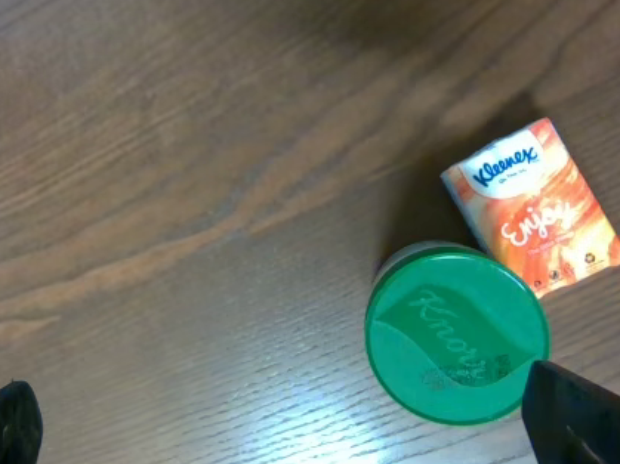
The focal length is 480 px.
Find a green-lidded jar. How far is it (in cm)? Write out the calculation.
Position in the image: (456, 321)
Edges: (407, 407), (496, 262)
Size in pixels = √((496 − 407)² + (407 − 262)²) = 170 px
Physical size ≈ 6.3 cm
Distance from the camera = focal length × physical size ÷ size in pixels = 480 × 6.3 ÷ 170 = 17.8 cm
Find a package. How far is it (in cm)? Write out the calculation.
Position in the image: (518, 188)
Edges: (493, 144), (574, 283)
Size in pixels = √((574 − 493)² + (283 − 144)²) = 161 px
Physical size ≈ 7.2 cm
Distance from the camera = focal length × physical size ÷ size in pixels = 480 × 7.2 ÷ 161 = 21.5 cm
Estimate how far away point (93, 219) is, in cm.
30.8
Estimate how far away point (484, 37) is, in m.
0.247
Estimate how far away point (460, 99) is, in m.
0.251
